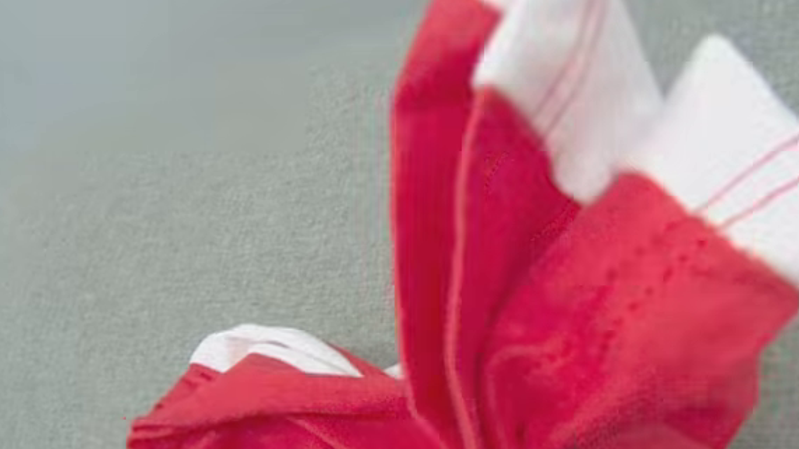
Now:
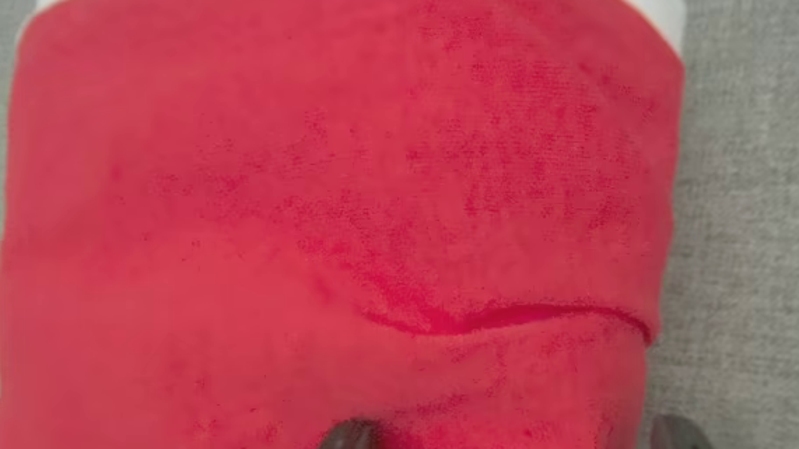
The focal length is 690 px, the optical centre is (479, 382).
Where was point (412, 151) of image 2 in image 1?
[345, 422]
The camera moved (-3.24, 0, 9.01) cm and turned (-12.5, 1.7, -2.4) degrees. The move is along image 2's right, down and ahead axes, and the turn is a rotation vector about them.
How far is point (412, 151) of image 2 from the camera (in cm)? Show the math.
Same point in image 1: (345, 422)
Lens distortion: small
Corrected for the turn = (345, 422) rotated by (12.5, -1.7, 2.4) degrees = (323, 264)
Disparity in y = 264 - 151 = 113 px
Pixels from centre = 264 - 382 = -118 px
Depth = (focal length * move down - pixels from centre * move ahead) / disparity = (690 * 0 - (-118) * 9.01) / 113 = (0 - (-1063.18)) / 113 = 1063.18 / 113 = 9.4 cm
